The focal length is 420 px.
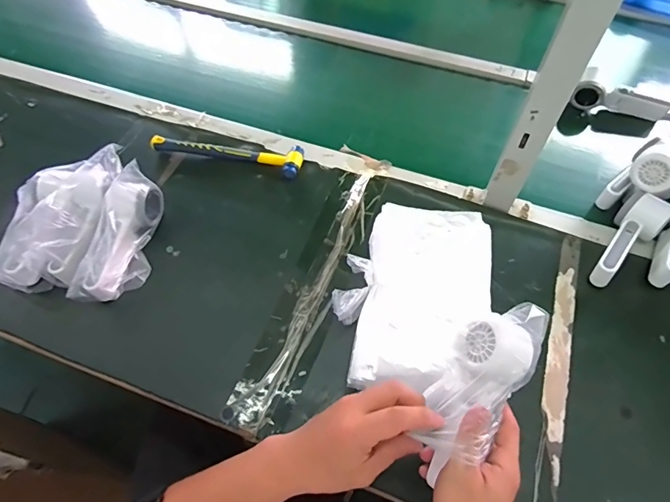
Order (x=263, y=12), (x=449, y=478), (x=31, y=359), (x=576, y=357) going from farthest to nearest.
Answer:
(x=263, y=12), (x=31, y=359), (x=576, y=357), (x=449, y=478)

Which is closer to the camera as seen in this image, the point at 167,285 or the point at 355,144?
the point at 167,285

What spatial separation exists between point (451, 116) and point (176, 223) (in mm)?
507

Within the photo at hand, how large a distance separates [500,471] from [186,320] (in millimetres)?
409

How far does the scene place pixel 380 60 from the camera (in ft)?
2.708

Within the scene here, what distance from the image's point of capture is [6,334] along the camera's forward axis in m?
0.539

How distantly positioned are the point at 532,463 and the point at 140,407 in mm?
906

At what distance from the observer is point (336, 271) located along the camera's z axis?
56.2cm

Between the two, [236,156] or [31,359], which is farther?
[31,359]

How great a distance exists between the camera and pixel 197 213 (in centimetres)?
63.6

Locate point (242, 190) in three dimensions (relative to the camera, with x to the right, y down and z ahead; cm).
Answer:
(-14.4, -9.5, 65.6)

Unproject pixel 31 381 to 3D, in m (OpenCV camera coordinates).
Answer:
(-0.909, 0.392, 1.291)

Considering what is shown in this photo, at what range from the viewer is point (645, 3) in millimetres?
909

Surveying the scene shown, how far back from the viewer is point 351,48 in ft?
2.831

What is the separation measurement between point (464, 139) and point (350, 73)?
258mm

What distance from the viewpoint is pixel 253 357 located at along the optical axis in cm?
51.6

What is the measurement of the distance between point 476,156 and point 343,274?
33.1 cm

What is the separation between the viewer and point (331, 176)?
2.188 feet

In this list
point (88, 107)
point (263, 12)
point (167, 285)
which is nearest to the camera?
point (167, 285)

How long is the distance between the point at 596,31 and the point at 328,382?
17.90 inches

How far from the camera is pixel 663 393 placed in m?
0.482

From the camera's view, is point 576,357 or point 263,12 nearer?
point 576,357

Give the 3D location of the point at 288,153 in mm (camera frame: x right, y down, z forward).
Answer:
(-73, -155, 667)
